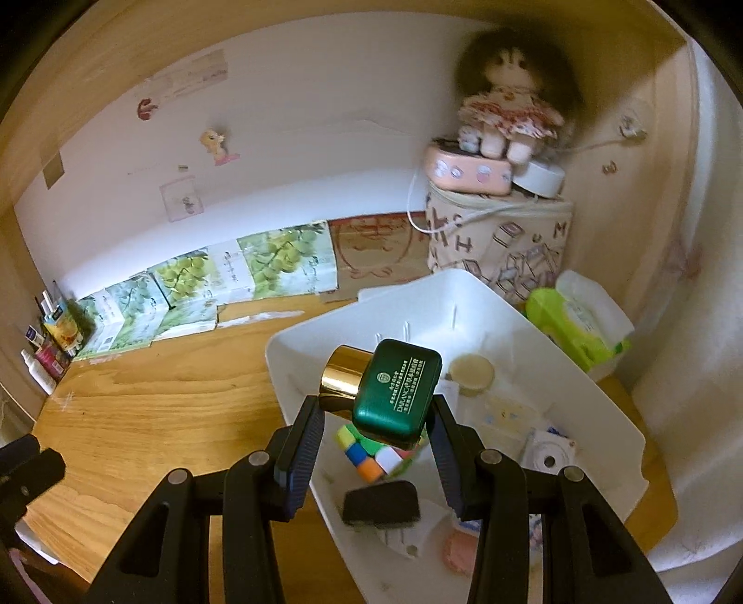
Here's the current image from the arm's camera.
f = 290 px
To shift the view from the green wipes pack toward the colourful puzzle cube seen at [371, 456], should the camera pan right or left?
Answer:
Left.
If a tape measure were stretched from the black block seen at [381, 503] to the green wipes pack, which way would it unroll in the image, left or right?
Answer:
Right.
With pixel rows counted downward from the top edge, which has the smaller row number, the green wipes pack or the black block seen at [381, 503]?
Answer:
The green wipes pack.
Would the test x > width / 2 evaluate to true for the white plastic bin seen at [603, 409]?
Answer:
Yes.
Turn the image a quarter turn counterclockwise. Which of the colourful puzzle cube seen at [371, 456] or the green wipes pack would then be further left?
Answer:
The green wipes pack.
